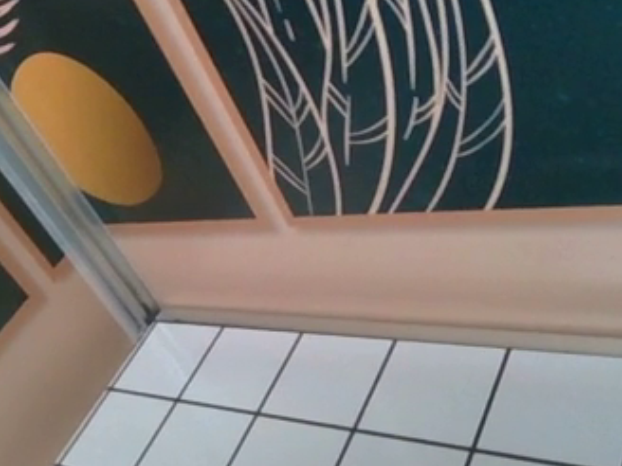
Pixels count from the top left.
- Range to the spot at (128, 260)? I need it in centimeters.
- Looks like 85.3cm.
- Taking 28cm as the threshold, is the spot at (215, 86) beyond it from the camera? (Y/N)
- Y.
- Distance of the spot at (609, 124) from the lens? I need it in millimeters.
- Roughly 494mm from the viewpoint.
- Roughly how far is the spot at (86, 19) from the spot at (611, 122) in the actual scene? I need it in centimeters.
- Somewhere around 40.2cm.
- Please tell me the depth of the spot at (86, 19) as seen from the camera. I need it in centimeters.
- 61.5cm.
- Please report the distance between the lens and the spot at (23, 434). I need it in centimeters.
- Close to 75.6cm.
